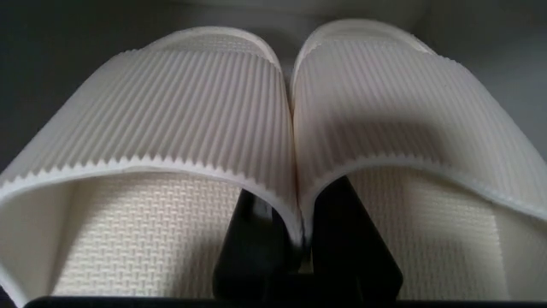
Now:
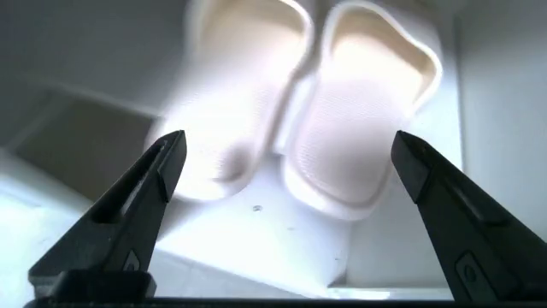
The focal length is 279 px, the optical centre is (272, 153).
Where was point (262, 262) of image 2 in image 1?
out of view
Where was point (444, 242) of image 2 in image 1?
on the gripper
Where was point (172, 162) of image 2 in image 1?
on the gripper
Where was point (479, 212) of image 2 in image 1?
on the gripper
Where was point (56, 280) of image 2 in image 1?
on the gripper
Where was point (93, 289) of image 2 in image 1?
on the gripper
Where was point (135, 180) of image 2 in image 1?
on the gripper
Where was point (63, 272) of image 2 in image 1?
on the gripper
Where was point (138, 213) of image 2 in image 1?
on the gripper
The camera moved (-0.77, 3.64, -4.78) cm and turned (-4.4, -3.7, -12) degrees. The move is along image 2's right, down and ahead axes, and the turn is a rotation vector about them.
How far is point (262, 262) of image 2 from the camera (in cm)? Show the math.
Match in image 1: out of view, so can't triangulate
Depth by eye ≈ 39.8 cm
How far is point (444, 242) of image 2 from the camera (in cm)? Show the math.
Match in image 1: it moves with the camera, so can't triangulate
Depth by eye ≈ 9.2 cm
